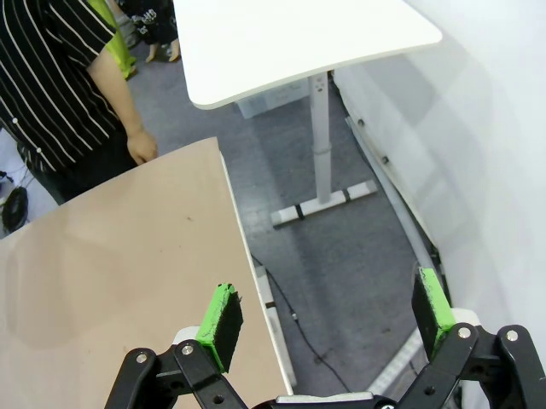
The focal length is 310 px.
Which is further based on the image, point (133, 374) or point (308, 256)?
point (308, 256)

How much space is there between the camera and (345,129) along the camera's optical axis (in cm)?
158.8

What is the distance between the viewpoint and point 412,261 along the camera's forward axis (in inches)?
46.22

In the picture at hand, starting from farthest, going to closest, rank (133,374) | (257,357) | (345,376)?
(345,376), (257,357), (133,374)

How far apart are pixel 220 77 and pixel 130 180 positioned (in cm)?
27.9

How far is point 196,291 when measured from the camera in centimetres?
41.1

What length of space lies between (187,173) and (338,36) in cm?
46.9

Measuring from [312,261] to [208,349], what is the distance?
1186 millimetres

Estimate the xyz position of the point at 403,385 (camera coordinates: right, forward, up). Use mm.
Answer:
(475, 905, -602)

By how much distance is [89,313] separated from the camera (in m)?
0.420

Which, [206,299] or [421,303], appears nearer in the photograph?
[421,303]

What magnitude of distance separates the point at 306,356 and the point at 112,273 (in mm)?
860

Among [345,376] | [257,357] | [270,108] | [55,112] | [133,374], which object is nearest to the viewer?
[133,374]

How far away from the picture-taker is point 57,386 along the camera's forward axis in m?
0.367

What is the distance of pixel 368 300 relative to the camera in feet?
3.709

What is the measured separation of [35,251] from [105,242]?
0.651 feet

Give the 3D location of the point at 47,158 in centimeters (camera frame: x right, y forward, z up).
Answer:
(-49.5, 56.6, 12.3)

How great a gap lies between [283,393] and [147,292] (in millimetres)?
237

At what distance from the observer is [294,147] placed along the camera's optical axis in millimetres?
1609

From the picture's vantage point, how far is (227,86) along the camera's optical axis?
58.3 centimetres

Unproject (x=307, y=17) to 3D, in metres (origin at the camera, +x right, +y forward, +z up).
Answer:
(0.099, 0.678, 0.499)

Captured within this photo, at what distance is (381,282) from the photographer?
1.154 meters

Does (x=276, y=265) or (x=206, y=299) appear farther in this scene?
(x=276, y=265)
